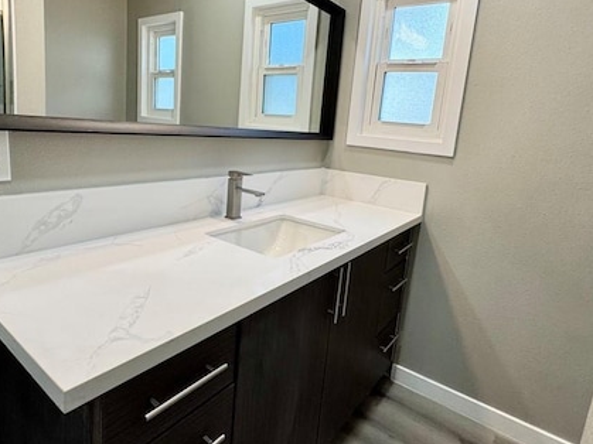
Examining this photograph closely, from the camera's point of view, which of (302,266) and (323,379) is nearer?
(302,266)

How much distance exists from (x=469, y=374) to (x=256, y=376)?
1.36m

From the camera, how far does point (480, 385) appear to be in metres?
1.90

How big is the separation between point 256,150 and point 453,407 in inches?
62.8

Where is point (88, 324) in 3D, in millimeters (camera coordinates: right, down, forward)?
(-388, 187, 709)

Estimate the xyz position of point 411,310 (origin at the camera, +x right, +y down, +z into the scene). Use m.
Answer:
(0.59, 0.45, 2.02)

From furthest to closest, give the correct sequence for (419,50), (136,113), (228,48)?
(419,50), (228,48), (136,113)

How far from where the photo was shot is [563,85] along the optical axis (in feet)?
4.84

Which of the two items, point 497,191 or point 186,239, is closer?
point 186,239

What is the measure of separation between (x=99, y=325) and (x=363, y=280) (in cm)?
97

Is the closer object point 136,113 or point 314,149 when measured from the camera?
point 136,113

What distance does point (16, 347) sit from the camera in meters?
0.64

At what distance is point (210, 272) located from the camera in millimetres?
989

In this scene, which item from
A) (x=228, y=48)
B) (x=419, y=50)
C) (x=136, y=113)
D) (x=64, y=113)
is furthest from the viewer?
(x=419, y=50)

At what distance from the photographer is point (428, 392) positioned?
80.2 inches

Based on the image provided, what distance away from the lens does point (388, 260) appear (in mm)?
1666

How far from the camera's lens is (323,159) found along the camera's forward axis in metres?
2.13

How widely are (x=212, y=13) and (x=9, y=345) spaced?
1.22m

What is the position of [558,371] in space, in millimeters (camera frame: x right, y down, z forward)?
(1120, 629, 1707)

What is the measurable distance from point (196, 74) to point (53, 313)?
3.10 ft

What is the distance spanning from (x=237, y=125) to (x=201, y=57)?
0.30m

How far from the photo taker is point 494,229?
1724 millimetres

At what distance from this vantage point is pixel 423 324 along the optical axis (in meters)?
1.99
